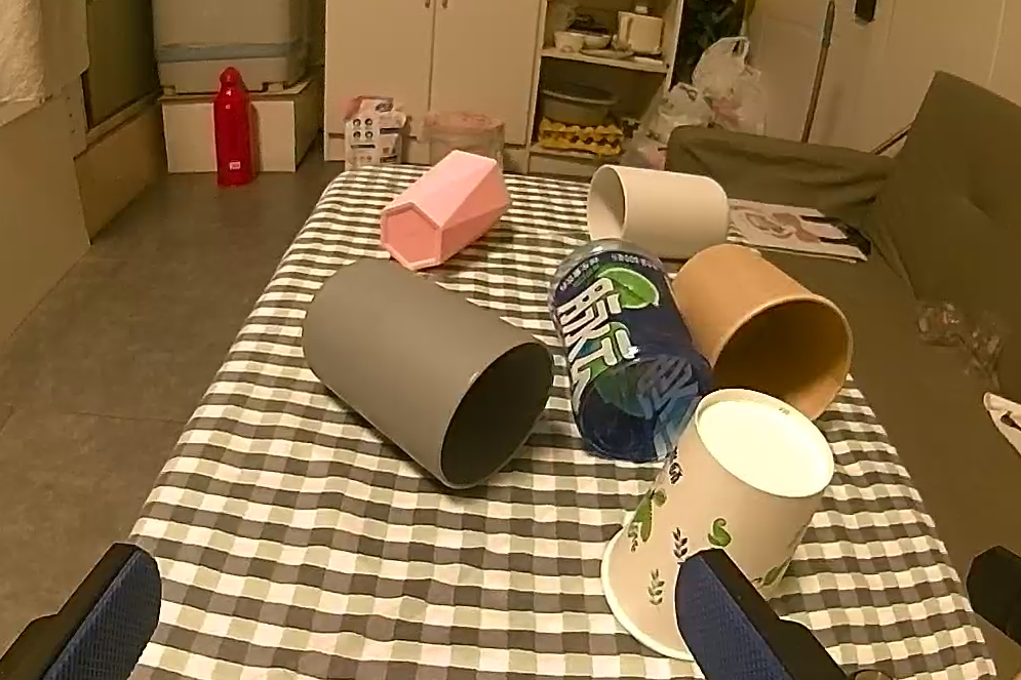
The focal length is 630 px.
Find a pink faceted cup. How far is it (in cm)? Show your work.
Pixel: (445, 210)
Edges: (421, 177), (469, 244)
Size in the image = sqrt((469 - 421)^2 + (244 - 177)^2) = 82 px
Physical size ≈ 5.8 cm
Depth = focal length * physical size / size in the image = 630 * 5.8 / 82 = 44.6 cm
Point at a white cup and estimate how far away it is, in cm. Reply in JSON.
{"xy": [661, 210], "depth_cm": 42.9}
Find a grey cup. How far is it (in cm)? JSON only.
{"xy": [430, 374], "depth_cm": 23.9}
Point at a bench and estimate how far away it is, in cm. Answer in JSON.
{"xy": [399, 656], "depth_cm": 20.1}
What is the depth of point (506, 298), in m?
0.403
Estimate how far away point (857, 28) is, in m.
1.229
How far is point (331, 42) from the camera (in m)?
1.862
